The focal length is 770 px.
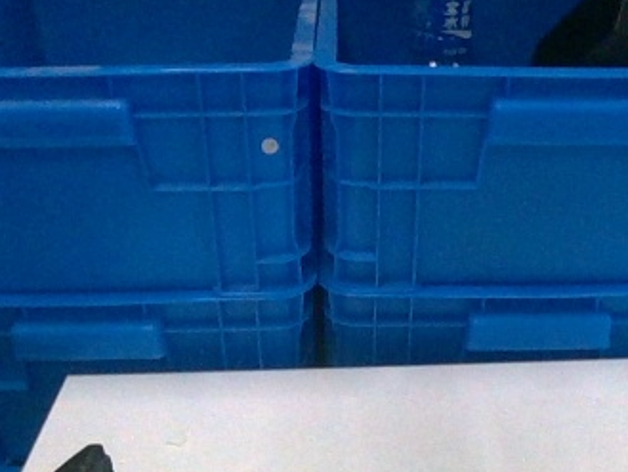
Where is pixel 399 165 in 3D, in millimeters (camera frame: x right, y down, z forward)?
(55, -45, 502)

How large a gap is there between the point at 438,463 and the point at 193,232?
217 mm

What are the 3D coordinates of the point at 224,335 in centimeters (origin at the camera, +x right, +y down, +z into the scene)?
(-6.4, 7.2, 55.3)

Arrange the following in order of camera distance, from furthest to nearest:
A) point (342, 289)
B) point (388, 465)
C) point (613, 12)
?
point (613, 12) → point (342, 289) → point (388, 465)

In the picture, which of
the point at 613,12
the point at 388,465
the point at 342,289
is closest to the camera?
the point at 388,465

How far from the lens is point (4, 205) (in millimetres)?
509

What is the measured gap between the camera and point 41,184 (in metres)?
0.500

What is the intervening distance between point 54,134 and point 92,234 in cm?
7.4

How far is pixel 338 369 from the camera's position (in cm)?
54.7

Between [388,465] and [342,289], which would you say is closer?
[388,465]

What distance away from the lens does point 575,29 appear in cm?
77.5

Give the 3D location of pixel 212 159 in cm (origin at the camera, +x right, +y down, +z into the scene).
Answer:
(-6.3, -4.7, 49.5)

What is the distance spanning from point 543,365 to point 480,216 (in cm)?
12.1

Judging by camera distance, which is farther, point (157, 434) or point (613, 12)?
point (613, 12)

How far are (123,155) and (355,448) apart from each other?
0.759 feet

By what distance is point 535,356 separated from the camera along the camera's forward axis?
55.9 centimetres

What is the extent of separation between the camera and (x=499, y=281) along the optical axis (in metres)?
0.541

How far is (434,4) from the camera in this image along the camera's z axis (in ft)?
2.534

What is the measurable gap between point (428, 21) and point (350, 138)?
1.101 feet

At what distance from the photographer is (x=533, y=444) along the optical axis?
0.470m

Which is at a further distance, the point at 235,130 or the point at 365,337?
the point at 365,337

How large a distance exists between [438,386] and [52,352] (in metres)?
0.270

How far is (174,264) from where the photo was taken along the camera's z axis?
529 millimetres
